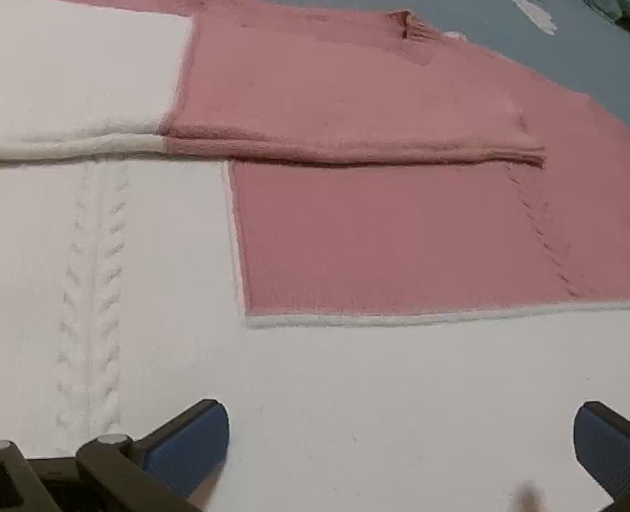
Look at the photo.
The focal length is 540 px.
the surface at 438,456 observed depth (centimetres)	18
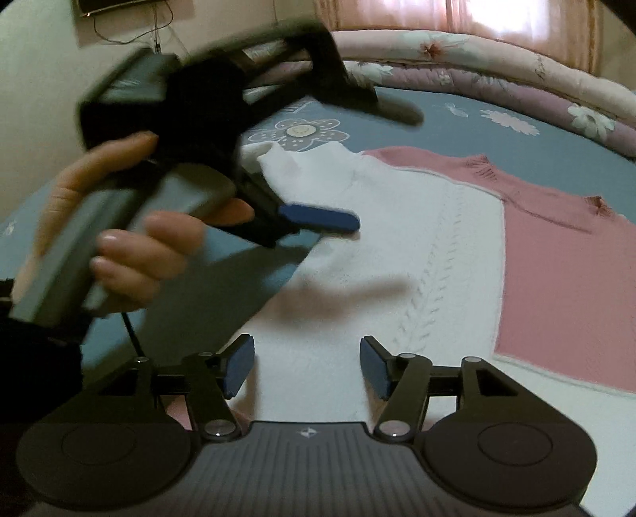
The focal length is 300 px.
the surface at 508,357 observed depth (centimetres)	16
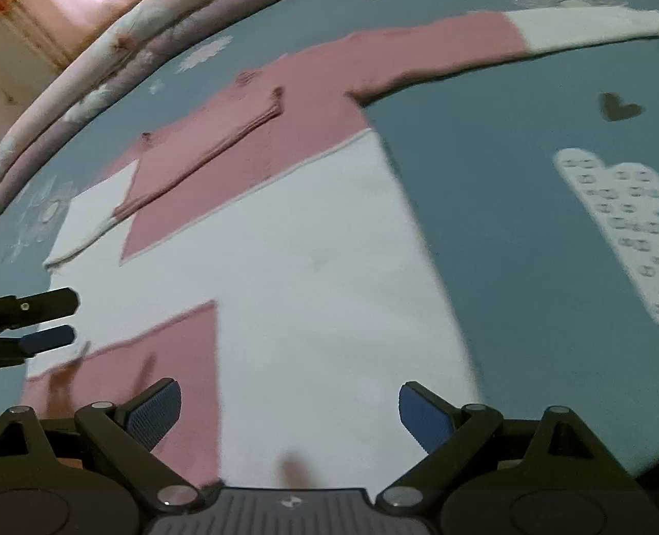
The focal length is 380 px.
the surface at 479,27 observed depth (centimetres)	33
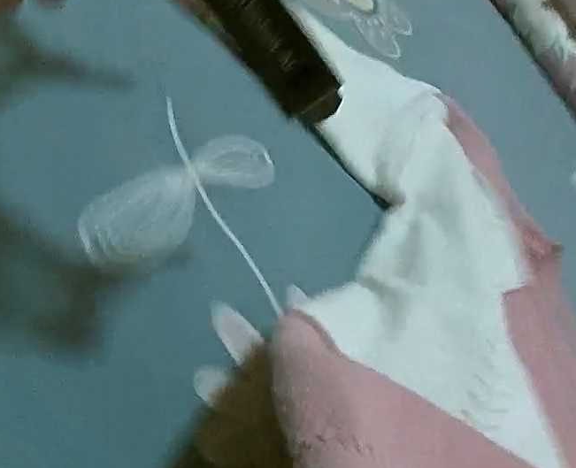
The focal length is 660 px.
the surface at 20,415 observed depth (centimetres)	20
